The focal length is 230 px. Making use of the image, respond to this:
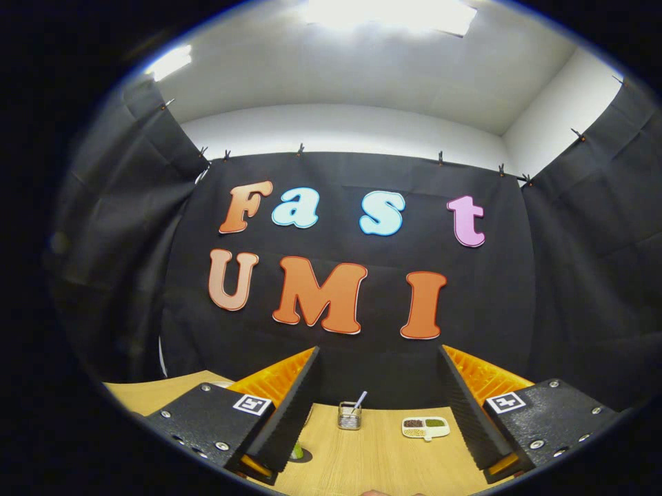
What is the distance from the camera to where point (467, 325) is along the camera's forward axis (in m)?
0.685

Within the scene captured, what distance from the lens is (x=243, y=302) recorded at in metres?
0.895

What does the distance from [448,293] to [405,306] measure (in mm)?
178

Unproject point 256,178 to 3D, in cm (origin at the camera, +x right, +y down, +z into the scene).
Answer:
(-45.2, -45.5, 121.6)

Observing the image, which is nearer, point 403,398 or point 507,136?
point 403,398

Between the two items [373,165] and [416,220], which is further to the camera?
[373,165]

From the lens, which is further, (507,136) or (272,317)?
(507,136)

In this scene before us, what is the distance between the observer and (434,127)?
71.34 inches

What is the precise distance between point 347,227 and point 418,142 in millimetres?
1475

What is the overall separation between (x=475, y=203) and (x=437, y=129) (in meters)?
1.506

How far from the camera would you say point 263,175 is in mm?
1216

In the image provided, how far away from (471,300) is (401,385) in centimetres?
46.7

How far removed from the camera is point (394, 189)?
984 mm

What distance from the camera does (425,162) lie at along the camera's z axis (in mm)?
1042

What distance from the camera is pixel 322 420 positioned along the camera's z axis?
1.691 feet

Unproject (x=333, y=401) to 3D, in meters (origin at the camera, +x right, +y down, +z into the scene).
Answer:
(-0.033, 0.669, 0.676)

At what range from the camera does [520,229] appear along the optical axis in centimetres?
79.0
